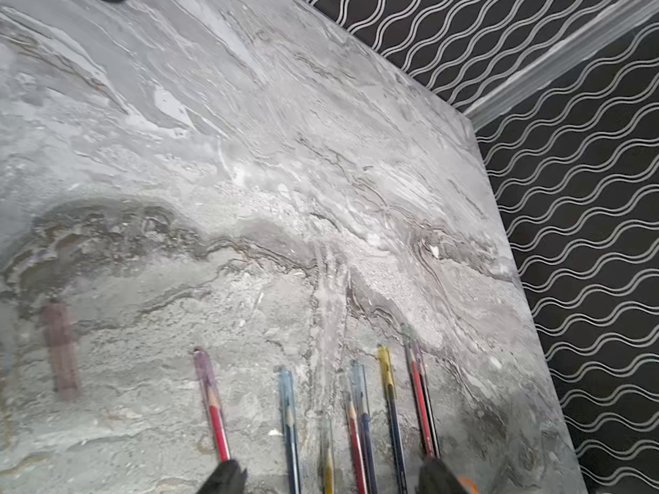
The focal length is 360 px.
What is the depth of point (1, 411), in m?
0.164
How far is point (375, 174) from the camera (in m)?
0.443
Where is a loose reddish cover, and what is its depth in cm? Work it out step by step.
Position in the image: (63, 352)
Opposite edges: (50, 301), (71, 399)
Span in the image = sqrt((71 - 50)^2 + (399 - 301)^2) = 100 px
Physical span: about 4.9 cm
Depth = focal length * physical span / span in the image = 360 * 4.9 / 100 = 17.6 cm
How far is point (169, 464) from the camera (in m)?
0.203
